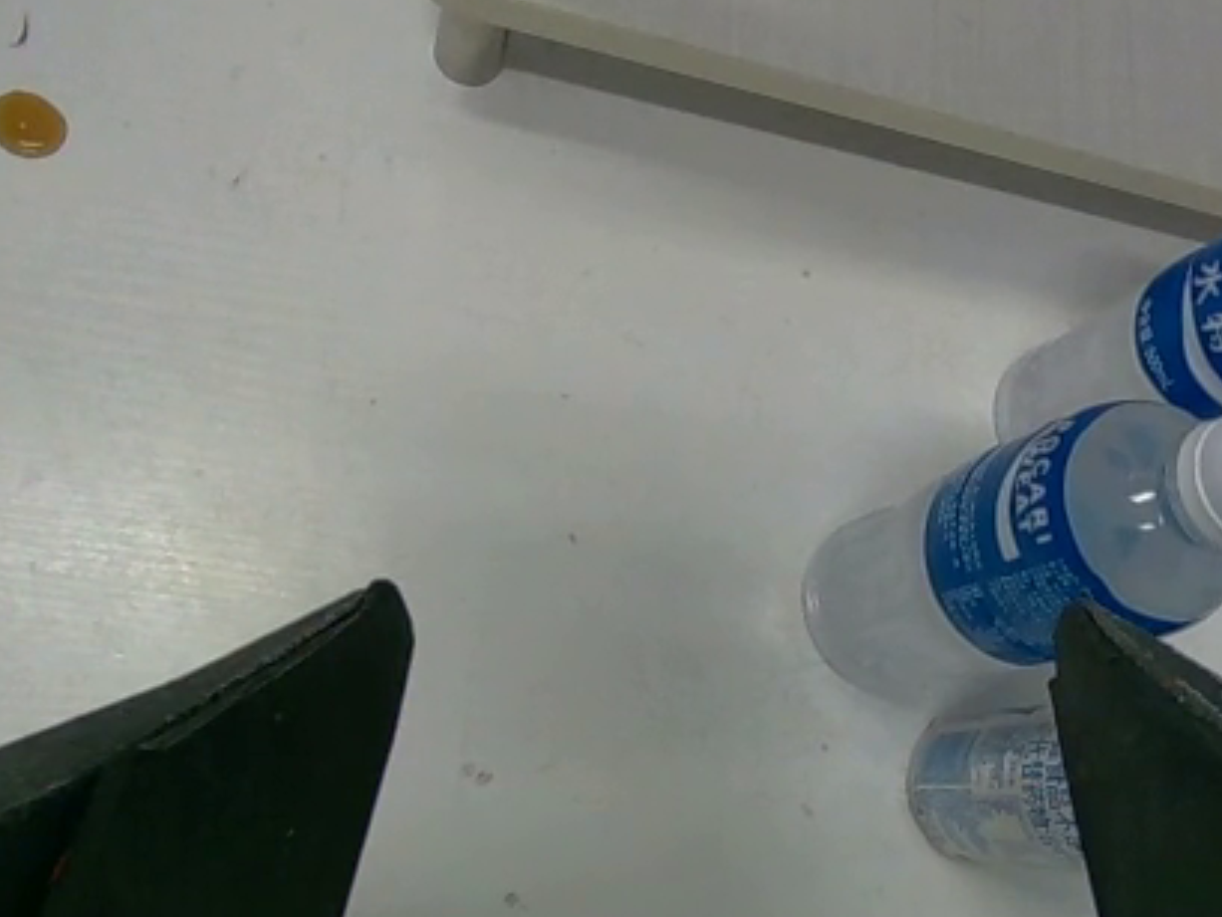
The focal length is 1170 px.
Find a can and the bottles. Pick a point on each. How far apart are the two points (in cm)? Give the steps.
Can: pixel (993, 787), depth ≈ 37.4 cm
Bottles: pixel (1077, 539), depth ≈ 28.4 cm
Offset in the image plane ≈ 8.4 cm
Depth offset = 37.4 − 28.4 = 9.0 cm
Total distance = √(offset in the image plane² + depth offset²) = √(8.4² + 9.0²) = 12.3 cm
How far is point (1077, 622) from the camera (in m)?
0.14
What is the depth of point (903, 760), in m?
0.43
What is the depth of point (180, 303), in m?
0.38
